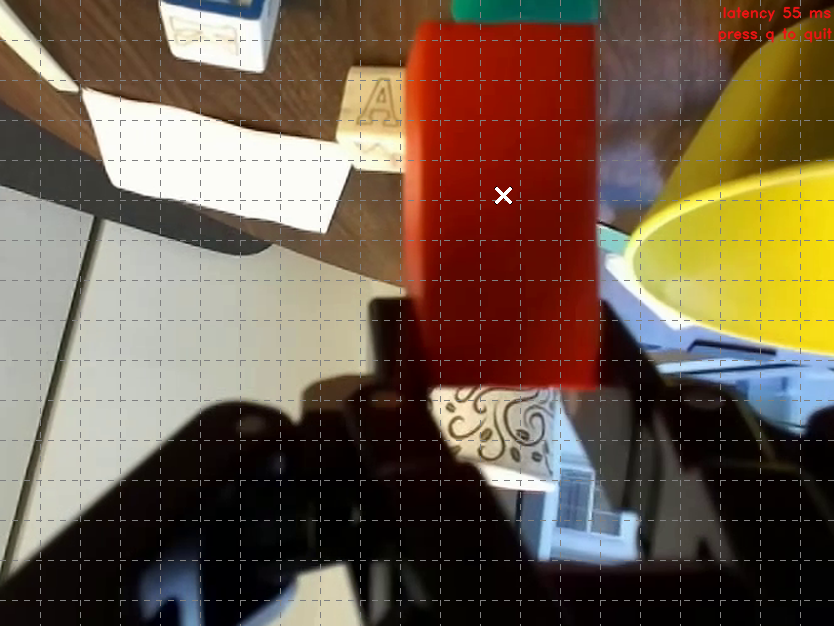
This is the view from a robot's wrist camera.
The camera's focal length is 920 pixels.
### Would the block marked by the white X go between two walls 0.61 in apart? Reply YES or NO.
NO

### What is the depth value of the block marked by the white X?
5.9 in

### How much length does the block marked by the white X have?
2.4 in

